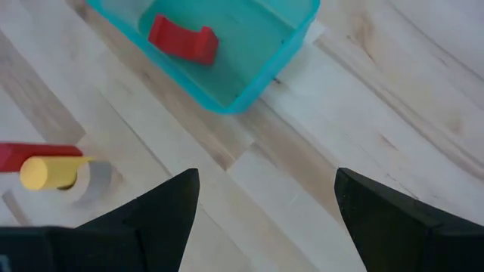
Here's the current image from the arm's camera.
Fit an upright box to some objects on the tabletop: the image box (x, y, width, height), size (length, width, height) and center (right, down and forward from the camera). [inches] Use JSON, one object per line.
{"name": "yellow cylinder block", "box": [20, 156, 73, 34], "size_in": [1.4, 1.2, 2.4], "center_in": [-7.0, 1.4, 9.8]}

